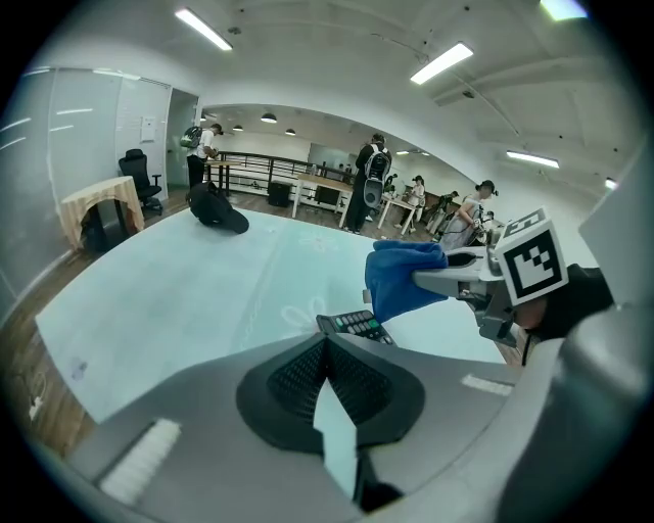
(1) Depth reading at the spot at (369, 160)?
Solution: 205.1 cm
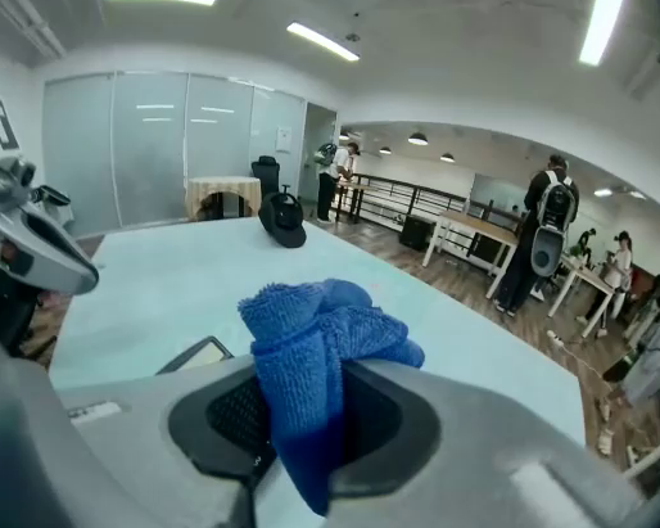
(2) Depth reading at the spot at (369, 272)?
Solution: 53.7 cm
